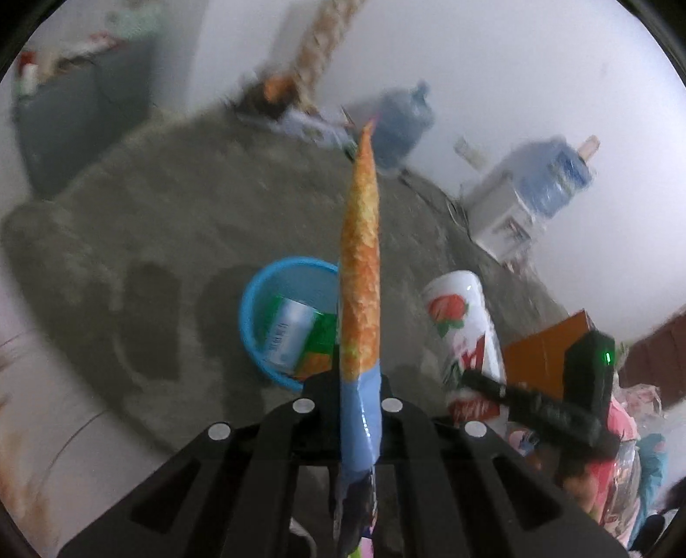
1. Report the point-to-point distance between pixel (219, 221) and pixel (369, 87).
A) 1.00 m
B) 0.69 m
A
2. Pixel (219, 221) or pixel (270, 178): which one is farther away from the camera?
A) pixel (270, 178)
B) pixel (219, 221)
A
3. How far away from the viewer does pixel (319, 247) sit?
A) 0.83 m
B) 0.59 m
A
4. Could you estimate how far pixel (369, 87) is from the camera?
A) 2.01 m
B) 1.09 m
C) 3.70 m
B
